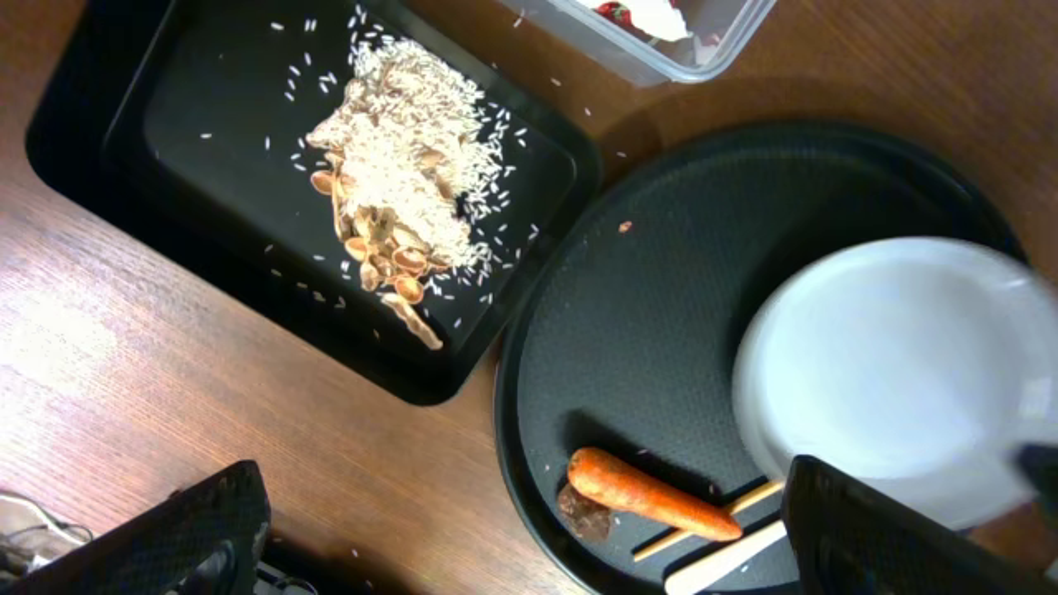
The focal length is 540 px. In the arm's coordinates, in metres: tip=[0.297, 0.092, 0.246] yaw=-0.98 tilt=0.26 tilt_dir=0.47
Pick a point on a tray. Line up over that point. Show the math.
Tray: pixel (777, 192)
Where the gripper would land: (518, 275)
Gap right in the picture ≈ 0.163 m
Gap up in the picture ≈ 0.052 m
Picture right, in the arm's axes = (cos(yaw), sin(yaw)) = (cos(-0.98), sin(-0.98)) = (0.557, -0.830)
Picture up, in the arm's axes = (-sin(yaw), cos(yaw)) = (0.830, 0.557)
Move = gap right × picture right + gap up × picture up = 0.163 × (0.557, -0.830) + 0.052 × (0.830, 0.557) = (0.134, -0.106) m
Target = tip + move = (0.297, 0.092) + (0.134, -0.106) = (0.431, -0.014) m
Length of the move = √(0.134² + (-0.106)²) = 0.171 m
Lined up before moving (within 0.02 m)? 0.171 ≥ 0.02, so no
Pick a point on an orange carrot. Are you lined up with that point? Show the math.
Orange carrot: pixel (607, 480)
Where the gripper would land: (518, 275)
Gap right in the picture ≈ 0.058 m
Gap up in the picture ≈ -0.136 m
Picture right, in the arm's axes = (cos(yaw), sin(yaw)) = (cos(-0.98), sin(-0.98)) = (0.557, -0.830)
Picture up, in the arm's axes = (-sin(yaw), cos(yaw)) = (0.830, 0.557)
Move = gap right × picture right + gap up × picture up = 0.058 × (0.557, -0.830) + (-0.136) × (0.830, 0.557) = (-0.081, -0.124) m
Target = tip + move = (0.297, 0.092) + (-0.081, -0.124) = (0.216, -0.032) m
Length of the move = √((-0.081)² + (-0.124)²) = 0.148 m
Lined up (within 0.02 m)? 0.148 ≥ 0.02, so no
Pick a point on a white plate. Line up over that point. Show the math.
White plate: pixel (898, 362)
Where the gripper would land: (518, 275)
Gap right in the picture ≈ 0.252 m
Gap up in the picture ≈ -0.058 m
Picture right, in the arm's axes = (cos(yaw), sin(yaw)) = (cos(-0.98), sin(-0.98)) = (0.557, -0.830)
Picture up, in the arm's axes = (-sin(yaw), cos(yaw)) = (0.830, 0.557)
Move = gap right × picture right + gap up × picture up = 0.252 × (0.557, -0.830) + (-0.058) × (0.830, 0.557) = (0.092, -0.241) m
Target = tip + move = (0.297, 0.092) + (0.092, -0.241) = (0.389, -0.149) m
Length of the move = √(0.092² + (-0.241)²) = 0.258 m
Lined up before moving (within 0.02 m)? 0.258 ≥ 0.02, so no
